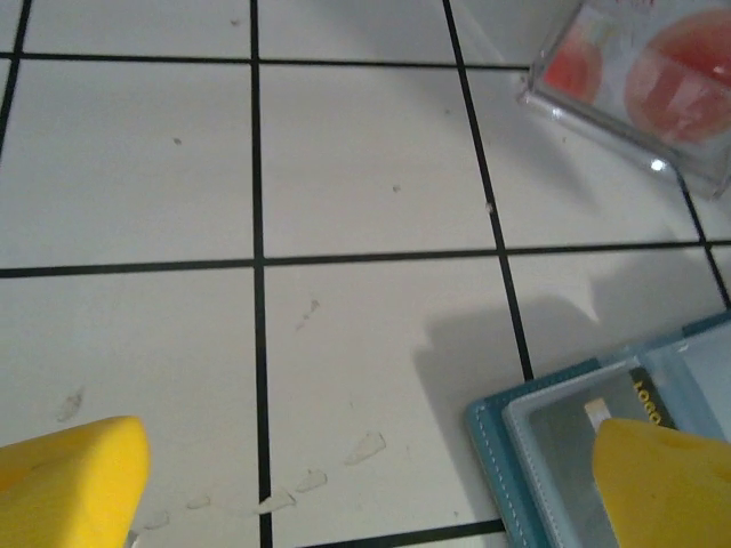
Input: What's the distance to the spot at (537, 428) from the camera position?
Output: 15.8 cm.
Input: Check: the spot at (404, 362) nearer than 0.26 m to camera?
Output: Yes.
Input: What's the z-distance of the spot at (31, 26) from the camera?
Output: 19.8 cm.
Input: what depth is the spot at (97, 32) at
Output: 20.2 cm.
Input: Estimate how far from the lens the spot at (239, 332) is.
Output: 16.4 cm.
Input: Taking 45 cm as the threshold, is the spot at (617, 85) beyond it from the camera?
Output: No.
